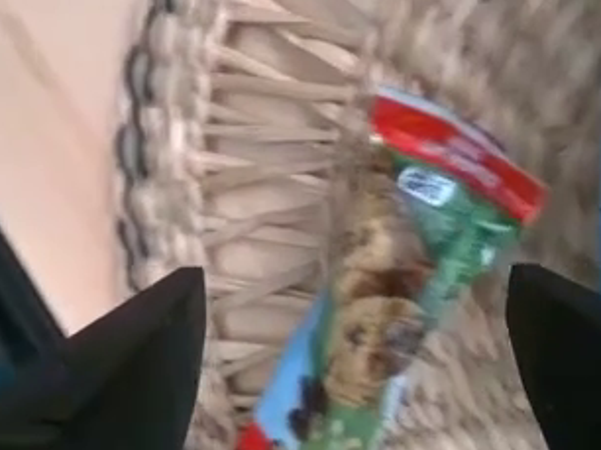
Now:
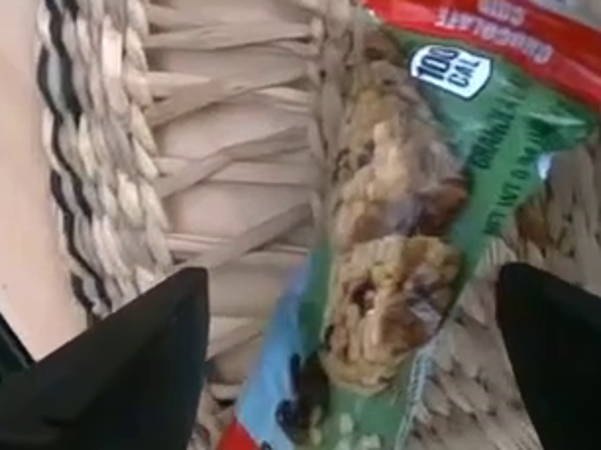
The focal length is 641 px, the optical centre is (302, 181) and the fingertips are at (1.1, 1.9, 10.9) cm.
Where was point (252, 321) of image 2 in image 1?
[268, 347]
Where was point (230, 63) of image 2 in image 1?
[268, 153]
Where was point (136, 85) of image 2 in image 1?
[193, 161]
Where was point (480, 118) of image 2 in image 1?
[445, 222]
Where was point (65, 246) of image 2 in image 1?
[125, 279]
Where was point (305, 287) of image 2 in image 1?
[314, 327]
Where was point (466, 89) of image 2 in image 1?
[436, 201]
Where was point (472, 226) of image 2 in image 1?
[436, 294]
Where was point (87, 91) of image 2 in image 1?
[155, 161]
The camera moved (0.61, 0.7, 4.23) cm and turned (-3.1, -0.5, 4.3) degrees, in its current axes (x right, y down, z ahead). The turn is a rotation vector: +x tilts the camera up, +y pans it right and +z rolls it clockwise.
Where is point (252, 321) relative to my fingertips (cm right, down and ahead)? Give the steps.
Same point in image 1: (268, 347)
Lens distortion: small
Without the rotation = (268, 347) rotated by (3.1, 0.5, -4.3) degrees = (285, 312)
Disparity in x = 285 - 252 = 33 px
Pixels from centre = 285 - 302 = -17 px
Depth = (focal length × move right - pixels from centre × move ahead) / disparity = (641 × 0.61 - (-17) × 4.23) / 33 = (391.01 - (-71.91)) / 33 = 462.92 / 33 = 14.0 cm
Right of the camera = (x - centre x) × depth / focal length = (252 - 302) × 14.0 / 641 = -1.1 cm
Down from the camera = (y - centre y) × depth / focal length = (321 - 181) × 14.0 / 641 = 3.1 cm
From the fingertips = (right, down, depth) - fingertips = (-1.1, 3.1, 14.0) - (1.1, 1.9, 10.9) = (-2.2, 1.2, 3.1) cm
Between the fingers? no
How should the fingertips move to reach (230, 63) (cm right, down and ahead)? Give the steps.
Same point in image 1: (268, 153)
Lens distortion: small
Without the rotation = (268, 153) rotated by (3.1, 0.5, -4.3) degrees = (270, 121)
Disparity in y = 121 - 63 = 58 px
Pixels from centre = 121 - 181 = -60 px
Depth = (focal length × move down - pixels from centre × move ahead) / disparity = (641 × 0.7 - (-60) × 4.23) / 58 = (448.7 - (-253.8)) / 58 = 702.5 / 58 = 12.1 cm
Right of the camera = (x - centre x) × depth / focal length = (230 - 302) × 12.1 / 641 = -1.4 cm
Down from the camera = (y - centre y) × depth / focal length = (63 - 181) × 12.1 / 641 = -2.2 cm
From the fingertips = (right, down, depth) - fingertips = (-1.4, -2.2, 12.1) - (1.1, 1.9, 10.9) = (-2.5, -4.1, 1.2) cm
Between the fingers? no
